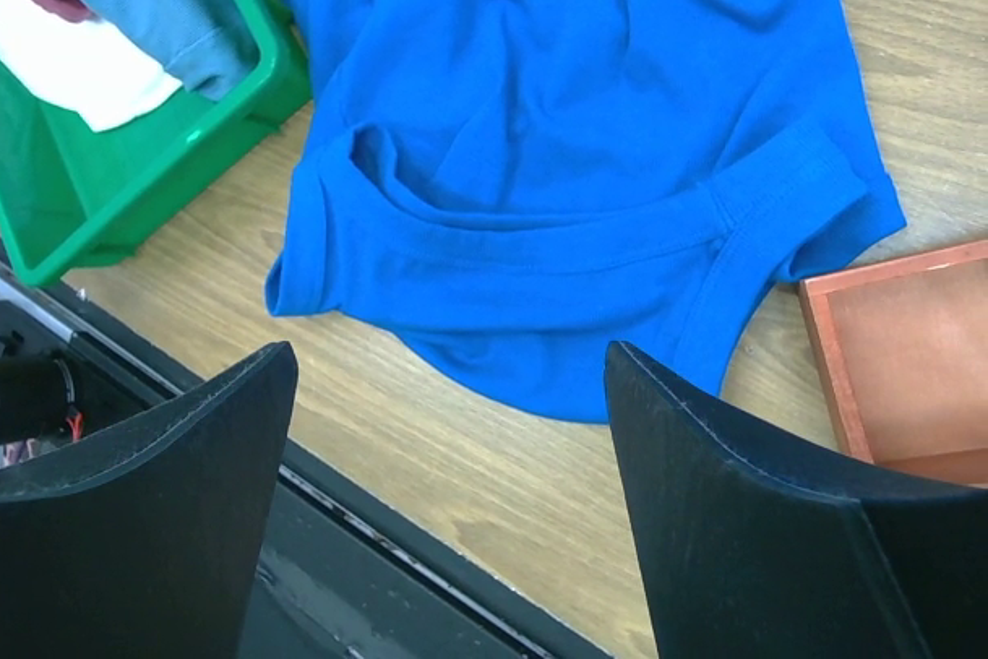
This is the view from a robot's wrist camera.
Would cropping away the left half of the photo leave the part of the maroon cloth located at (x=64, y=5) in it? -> No.
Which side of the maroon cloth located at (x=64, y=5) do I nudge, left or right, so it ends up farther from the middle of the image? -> Right.
